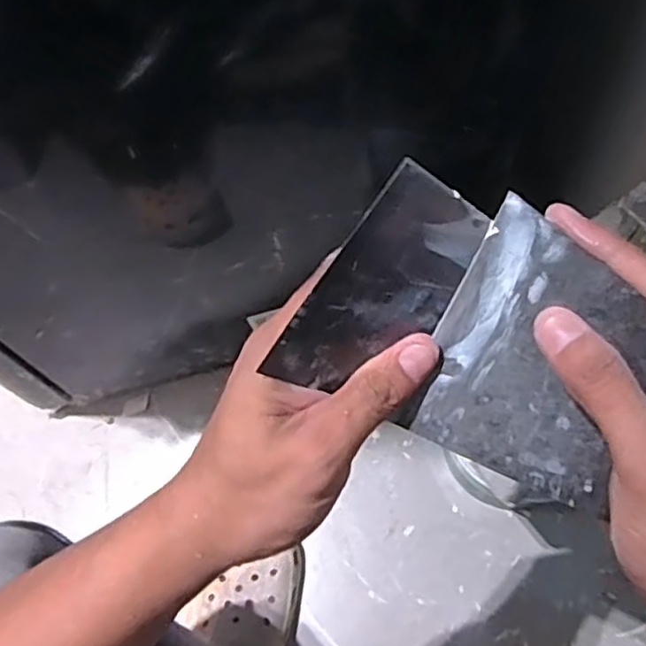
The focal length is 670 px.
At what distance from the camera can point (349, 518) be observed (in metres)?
0.866

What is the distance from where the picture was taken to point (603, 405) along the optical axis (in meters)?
0.233

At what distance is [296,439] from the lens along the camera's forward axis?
0.873ft

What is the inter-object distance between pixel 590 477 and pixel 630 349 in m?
0.053

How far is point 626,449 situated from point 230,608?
63.8 cm

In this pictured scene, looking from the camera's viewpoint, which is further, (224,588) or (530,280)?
(224,588)

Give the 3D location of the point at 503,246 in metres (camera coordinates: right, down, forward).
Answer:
(0.072, -0.030, 0.260)

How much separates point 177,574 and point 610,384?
0.184 m

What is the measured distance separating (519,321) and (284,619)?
62.8cm

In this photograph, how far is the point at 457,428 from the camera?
28.6 cm

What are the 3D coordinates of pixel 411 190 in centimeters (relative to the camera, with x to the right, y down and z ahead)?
(3.1, -4.7, 23.3)

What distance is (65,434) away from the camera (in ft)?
2.999

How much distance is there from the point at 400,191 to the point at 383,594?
2.270 ft

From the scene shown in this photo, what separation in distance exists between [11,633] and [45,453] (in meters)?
0.655

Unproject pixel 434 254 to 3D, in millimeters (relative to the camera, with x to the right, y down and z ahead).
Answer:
(44, -27, 259)

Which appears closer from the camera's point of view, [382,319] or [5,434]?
[382,319]

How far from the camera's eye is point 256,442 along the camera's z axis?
0.268 m

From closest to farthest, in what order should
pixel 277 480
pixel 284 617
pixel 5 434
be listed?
pixel 277 480
pixel 284 617
pixel 5 434

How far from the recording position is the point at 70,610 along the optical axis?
0.293 meters

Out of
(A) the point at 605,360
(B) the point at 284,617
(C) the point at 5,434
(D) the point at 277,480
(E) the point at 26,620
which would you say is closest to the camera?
(A) the point at 605,360

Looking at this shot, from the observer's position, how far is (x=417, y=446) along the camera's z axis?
2.861ft

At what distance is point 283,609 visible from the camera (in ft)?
2.590

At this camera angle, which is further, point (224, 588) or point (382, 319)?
point (224, 588)
